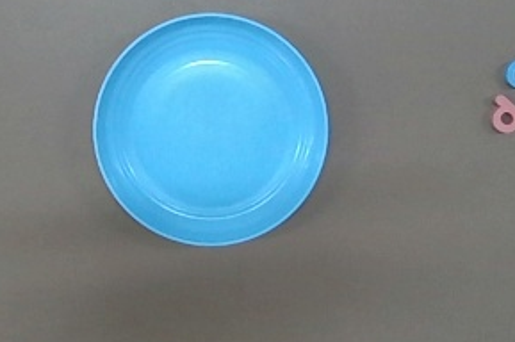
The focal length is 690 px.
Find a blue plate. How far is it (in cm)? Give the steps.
Position in the image: (211, 129)
Opposite edges: (93, 130), (328, 130)
Size in the image = 328 - 93 = 235 px
Actual size: about 19.8 cm
Distance from the camera = focal length * actual size / size in the image = 690 * 19.8 / 235 = 58.1 cm
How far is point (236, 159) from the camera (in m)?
0.601
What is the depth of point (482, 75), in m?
0.596
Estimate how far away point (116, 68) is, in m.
0.569
